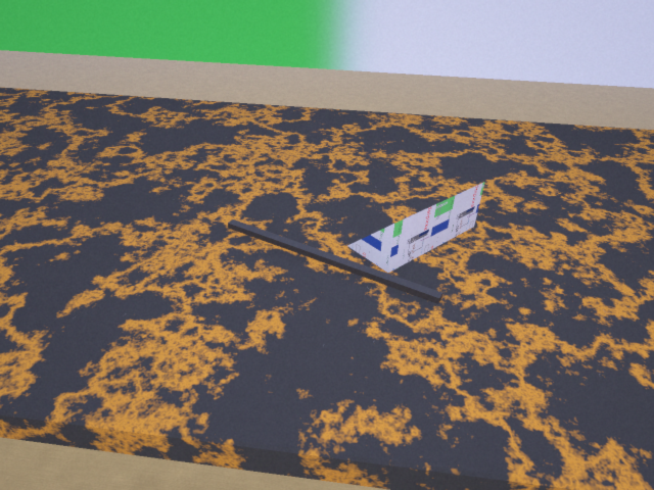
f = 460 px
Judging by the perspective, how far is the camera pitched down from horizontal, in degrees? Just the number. 34
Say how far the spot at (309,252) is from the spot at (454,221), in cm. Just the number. 15
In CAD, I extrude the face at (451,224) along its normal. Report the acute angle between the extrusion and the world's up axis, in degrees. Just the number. 90
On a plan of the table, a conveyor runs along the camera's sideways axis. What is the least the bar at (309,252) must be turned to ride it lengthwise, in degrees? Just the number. 30
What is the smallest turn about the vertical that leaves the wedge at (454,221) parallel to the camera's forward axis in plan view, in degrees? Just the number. 49
